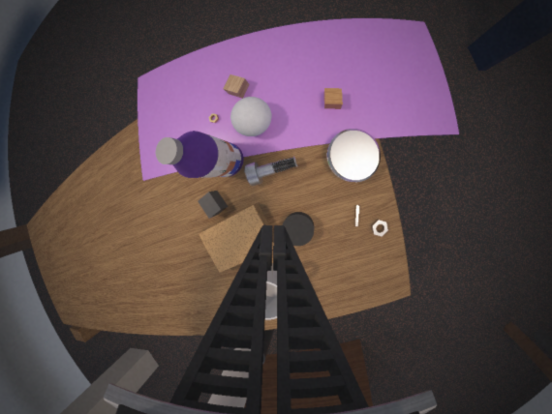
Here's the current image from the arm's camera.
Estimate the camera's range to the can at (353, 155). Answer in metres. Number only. 0.325
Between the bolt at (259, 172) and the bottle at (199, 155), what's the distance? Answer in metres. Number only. 0.127
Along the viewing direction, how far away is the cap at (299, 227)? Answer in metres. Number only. 0.364
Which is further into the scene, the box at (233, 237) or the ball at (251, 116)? box
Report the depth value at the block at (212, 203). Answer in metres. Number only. 0.377
